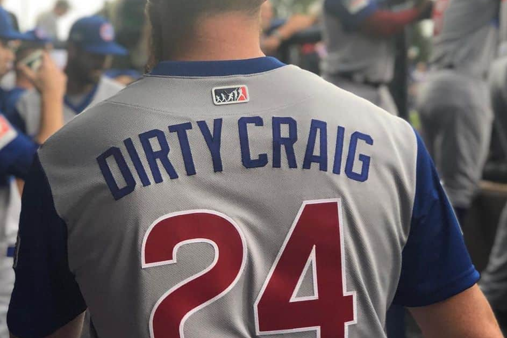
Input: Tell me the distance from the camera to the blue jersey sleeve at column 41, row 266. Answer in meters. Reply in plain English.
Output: The blue jersey sleeve at column 41, row 266 is at a depth of 1.81 metres.
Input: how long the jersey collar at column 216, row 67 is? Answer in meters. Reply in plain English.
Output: Tip to tip, the jersey collar at column 216, row 67 measures about 0.20 metres.
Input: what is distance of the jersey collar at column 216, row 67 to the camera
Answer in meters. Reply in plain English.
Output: The scene depth at the jersey collar at column 216, row 67 is 1.81 metres.
